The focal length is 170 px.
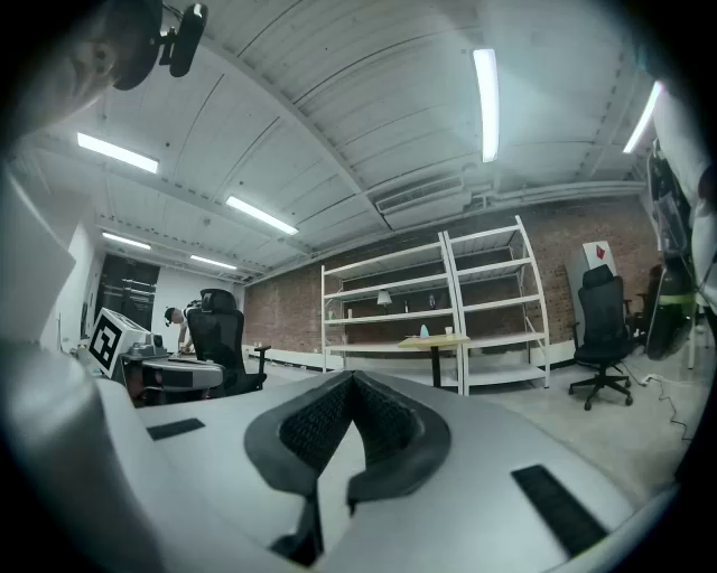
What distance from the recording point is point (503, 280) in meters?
1.988

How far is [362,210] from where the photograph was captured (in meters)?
2.834

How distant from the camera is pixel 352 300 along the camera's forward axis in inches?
126.19

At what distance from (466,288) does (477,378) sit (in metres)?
1.290

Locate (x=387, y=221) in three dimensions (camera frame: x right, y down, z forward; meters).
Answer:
(0.529, -1.113, 2.638)

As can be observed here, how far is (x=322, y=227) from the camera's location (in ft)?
10.740

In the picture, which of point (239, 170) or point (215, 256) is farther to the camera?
point (215, 256)

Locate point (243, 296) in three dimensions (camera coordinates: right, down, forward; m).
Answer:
(-4.195, 0.275, 5.725)

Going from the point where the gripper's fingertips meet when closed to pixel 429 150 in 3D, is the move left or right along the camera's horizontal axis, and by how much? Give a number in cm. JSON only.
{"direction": "right", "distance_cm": 93.9}

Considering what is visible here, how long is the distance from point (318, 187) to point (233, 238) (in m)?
2.439

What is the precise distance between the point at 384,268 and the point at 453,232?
4.293ft

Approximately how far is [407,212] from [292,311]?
11.069 ft

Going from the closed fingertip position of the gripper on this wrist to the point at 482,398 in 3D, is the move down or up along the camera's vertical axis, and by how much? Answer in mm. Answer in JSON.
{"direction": "down", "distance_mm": 1123}

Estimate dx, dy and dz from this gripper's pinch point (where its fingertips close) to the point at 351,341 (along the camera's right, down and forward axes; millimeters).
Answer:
(-61, 952, 2998)

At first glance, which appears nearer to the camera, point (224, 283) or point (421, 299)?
point (421, 299)

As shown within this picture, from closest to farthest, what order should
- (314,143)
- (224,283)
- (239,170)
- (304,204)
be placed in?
(314,143) → (239,170) → (304,204) → (224,283)

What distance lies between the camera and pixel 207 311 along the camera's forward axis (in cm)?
93.3

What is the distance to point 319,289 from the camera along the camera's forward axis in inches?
147.07

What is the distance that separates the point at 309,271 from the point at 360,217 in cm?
180.0

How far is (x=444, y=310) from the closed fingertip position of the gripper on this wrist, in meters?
1.999

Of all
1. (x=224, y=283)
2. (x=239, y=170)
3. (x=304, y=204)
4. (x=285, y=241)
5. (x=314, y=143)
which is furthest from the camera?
(x=224, y=283)

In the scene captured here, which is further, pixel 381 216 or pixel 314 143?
pixel 381 216

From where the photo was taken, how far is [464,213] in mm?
2309

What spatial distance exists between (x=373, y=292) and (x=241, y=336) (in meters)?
1.888

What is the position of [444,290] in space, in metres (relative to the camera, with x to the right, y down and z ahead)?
(1.378, 0.027, 2.429)

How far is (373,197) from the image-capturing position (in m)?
2.488

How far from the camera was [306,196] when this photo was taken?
7.832ft
